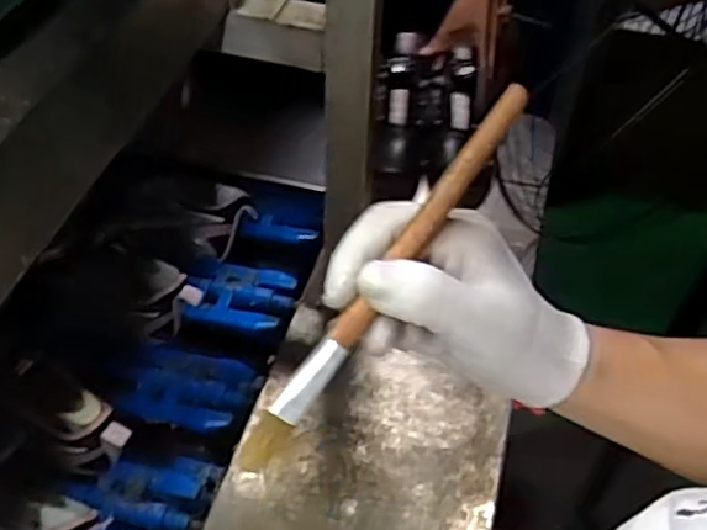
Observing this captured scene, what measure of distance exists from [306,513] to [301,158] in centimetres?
54.6

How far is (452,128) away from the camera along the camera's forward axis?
94.2cm

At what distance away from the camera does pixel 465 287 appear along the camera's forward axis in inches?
12.30

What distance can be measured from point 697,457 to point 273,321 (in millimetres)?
553

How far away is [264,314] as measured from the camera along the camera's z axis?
0.888m

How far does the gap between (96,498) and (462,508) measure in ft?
1.080

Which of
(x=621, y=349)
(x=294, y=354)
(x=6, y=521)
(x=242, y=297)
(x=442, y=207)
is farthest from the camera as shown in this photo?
(x=242, y=297)

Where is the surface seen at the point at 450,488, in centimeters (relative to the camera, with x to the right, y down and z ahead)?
(8.7, 19.9, 67.3)

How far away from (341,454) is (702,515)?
436 millimetres

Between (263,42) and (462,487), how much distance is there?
420mm

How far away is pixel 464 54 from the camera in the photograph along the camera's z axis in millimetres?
970

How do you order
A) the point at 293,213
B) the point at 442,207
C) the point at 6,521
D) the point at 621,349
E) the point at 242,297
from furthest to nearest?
the point at 293,213
the point at 242,297
the point at 6,521
the point at 621,349
the point at 442,207

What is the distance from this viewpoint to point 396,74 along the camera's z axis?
95.8 cm

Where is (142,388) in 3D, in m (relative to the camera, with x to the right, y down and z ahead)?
(-0.217, 0.128, 0.793)

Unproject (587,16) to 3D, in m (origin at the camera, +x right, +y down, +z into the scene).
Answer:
(0.307, -0.324, 1.013)

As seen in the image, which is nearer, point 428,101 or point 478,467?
point 478,467

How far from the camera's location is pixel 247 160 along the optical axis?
105.3 centimetres

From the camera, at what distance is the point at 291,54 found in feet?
2.136

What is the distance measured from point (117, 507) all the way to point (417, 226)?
501mm

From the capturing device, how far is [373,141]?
36.61 inches

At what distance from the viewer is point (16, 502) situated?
0.629m

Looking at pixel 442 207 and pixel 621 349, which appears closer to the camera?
pixel 442 207

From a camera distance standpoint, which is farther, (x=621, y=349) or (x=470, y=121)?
(x=470, y=121)
